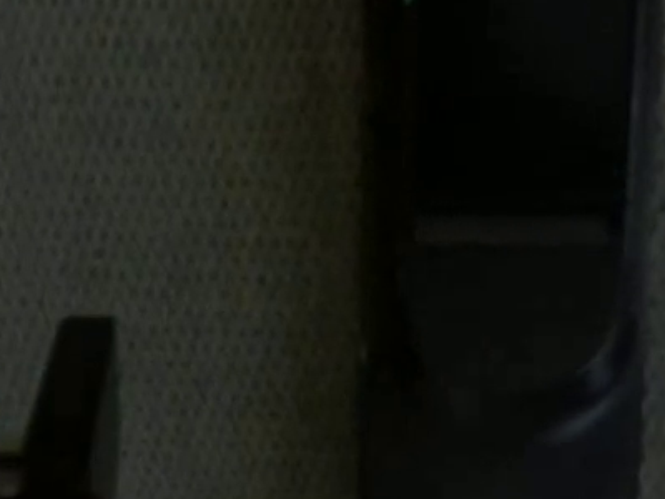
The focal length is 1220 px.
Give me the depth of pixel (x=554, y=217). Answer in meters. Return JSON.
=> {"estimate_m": 0.217}
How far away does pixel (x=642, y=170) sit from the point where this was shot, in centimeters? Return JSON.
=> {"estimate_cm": 21.9}
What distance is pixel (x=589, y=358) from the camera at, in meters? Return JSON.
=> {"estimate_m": 0.221}
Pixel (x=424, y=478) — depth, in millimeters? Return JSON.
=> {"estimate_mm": 232}
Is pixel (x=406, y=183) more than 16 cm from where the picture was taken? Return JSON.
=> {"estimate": true}
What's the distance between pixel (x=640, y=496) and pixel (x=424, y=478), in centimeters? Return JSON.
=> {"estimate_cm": 5.0}
